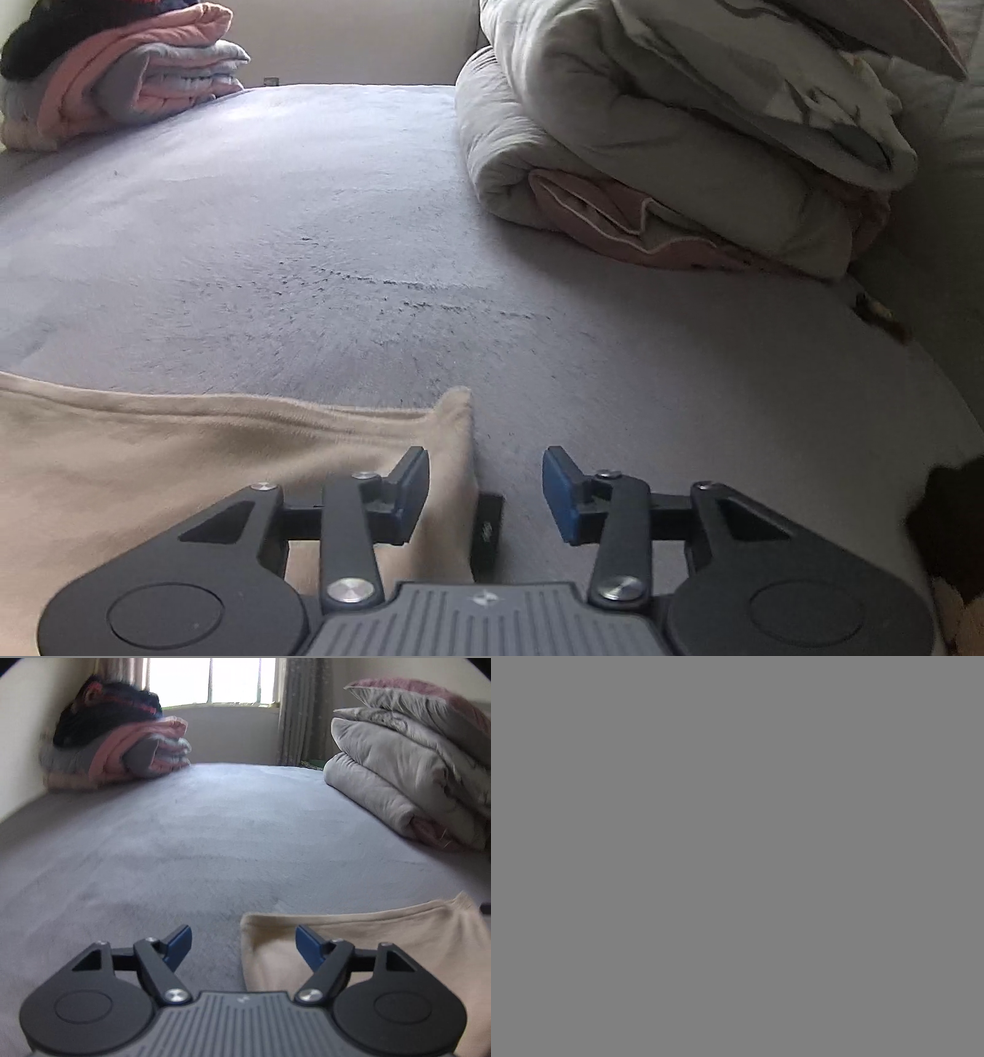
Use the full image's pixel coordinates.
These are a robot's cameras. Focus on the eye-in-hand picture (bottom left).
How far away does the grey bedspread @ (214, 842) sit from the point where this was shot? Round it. 38 cm from the camera.
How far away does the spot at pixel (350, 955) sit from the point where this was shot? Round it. 8 cm from the camera.
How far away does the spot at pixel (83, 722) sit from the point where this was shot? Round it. 54 cm from the camera.
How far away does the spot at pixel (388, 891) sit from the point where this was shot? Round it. 29 cm from the camera.
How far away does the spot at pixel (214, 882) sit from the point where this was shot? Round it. 29 cm from the camera.
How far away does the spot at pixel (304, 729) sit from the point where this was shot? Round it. 171 cm from the camera.
